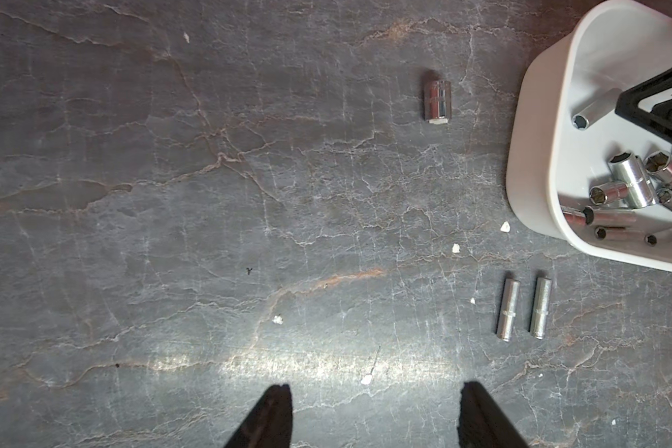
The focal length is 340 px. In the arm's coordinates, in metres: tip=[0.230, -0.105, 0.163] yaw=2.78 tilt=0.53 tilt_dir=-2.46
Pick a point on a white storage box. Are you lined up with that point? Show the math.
White storage box: pixel (523, 156)
Where the gripper would land: (313, 279)
Offset right in the picture ≈ 0.152 m
Offset up in the picture ≈ 0.082 m
Picture right, in the arm's axes = (cos(yaw), sin(yaw)) = (cos(2.78), sin(2.78)) = (-0.935, 0.354)
Picture up, in the arm's axes = (-sin(yaw), cos(yaw)) = (-0.354, -0.935)
Move = offset right × picture right + offset up × picture up = 0.152 × (-0.935, 0.354) + 0.082 × (-0.354, -0.935) = (-0.171, -0.023) m
Target = tip + move = (0.230, -0.105) + (-0.171, -0.023) = (0.059, -0.128) m
Length of the move = √((-0.171)² + (-0.023)²) = 0.173 m
Lined up (within 0.02 m)? 0.173 ≥ 0.02, so no
